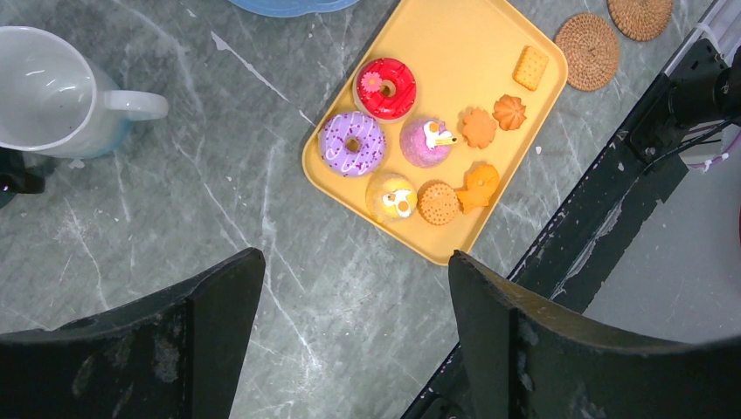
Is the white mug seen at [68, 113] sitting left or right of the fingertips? Looks like left.
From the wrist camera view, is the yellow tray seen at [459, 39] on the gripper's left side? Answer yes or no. No
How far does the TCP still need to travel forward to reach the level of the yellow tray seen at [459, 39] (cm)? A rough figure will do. The yellow tray seen at [459, 39] is 35 cm ahead.
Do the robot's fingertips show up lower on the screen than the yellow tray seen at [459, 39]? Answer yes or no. Yes.
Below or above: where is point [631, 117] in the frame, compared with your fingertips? Point [631, 117] appears above the fingertips in the frame.
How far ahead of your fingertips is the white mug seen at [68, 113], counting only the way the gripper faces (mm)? The white mug seen at [68, 113] is 202 mm ahead.
